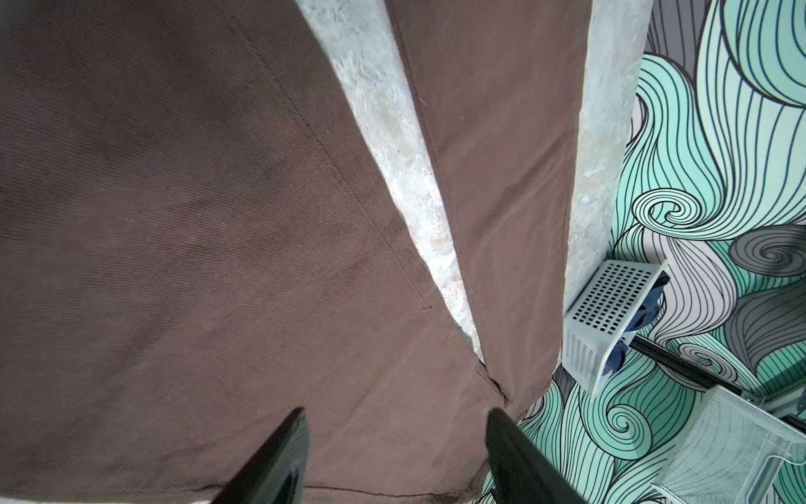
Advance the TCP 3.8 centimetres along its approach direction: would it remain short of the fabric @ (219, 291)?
yes

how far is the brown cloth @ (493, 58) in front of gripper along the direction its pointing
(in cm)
~18.6 centimetres

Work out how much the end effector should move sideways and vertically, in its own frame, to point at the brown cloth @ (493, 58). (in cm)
right: 7.5 centimetres and up: 11.8 centimetres

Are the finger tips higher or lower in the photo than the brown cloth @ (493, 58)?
lower

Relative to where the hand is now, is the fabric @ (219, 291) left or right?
left

